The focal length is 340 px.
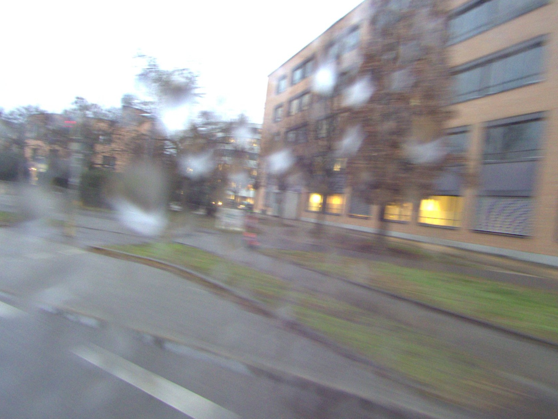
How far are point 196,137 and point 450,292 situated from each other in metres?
19.1

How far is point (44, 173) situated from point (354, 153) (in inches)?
964

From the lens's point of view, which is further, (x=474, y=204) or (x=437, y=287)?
(x=474, y=204)

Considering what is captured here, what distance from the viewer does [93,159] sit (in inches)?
816

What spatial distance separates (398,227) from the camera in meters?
23.1

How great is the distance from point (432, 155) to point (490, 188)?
7.37 m

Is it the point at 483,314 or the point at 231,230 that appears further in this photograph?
the point at 231,230

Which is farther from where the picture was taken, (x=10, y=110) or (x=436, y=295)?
(x=10, y=110)

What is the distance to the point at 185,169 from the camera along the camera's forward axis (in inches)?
801

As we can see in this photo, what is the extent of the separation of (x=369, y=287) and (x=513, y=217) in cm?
1321

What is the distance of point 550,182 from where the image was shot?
1509cm

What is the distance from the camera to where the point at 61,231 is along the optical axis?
35.1 feet

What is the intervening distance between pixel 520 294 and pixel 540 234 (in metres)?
9.71

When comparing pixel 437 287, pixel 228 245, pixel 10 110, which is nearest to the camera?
pixel 437 287

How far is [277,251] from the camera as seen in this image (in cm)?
1104

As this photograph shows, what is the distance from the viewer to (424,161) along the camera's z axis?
12374 mm

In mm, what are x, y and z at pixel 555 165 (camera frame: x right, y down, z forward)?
(12129, -1845, 14973)

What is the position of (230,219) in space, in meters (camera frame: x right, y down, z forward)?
(-2.15, 0.43, 15.34)

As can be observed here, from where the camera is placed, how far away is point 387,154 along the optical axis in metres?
12.1

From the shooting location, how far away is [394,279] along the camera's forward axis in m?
8.19

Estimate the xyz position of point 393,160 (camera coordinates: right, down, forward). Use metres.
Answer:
(4.10, -1.69, 12.27)

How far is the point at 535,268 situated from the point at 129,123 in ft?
76.8

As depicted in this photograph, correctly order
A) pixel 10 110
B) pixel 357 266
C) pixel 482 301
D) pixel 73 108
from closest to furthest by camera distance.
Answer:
pixel 482 301
pixel 357 266
pixel 73 108
pixel 10 110
